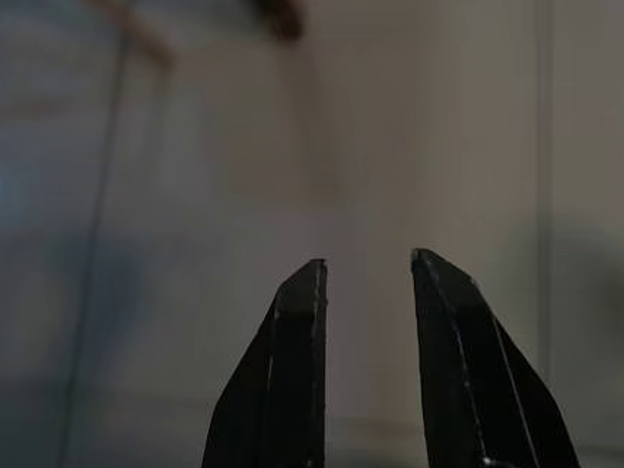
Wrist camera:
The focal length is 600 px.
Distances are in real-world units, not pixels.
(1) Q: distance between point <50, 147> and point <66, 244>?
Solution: approximately 13.6 cm
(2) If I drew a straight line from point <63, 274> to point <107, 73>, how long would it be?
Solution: approximately 28.1 cm
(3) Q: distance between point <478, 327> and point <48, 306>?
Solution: approximately 82.6 cm
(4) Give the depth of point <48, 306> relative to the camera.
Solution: approximately 81.1 cm
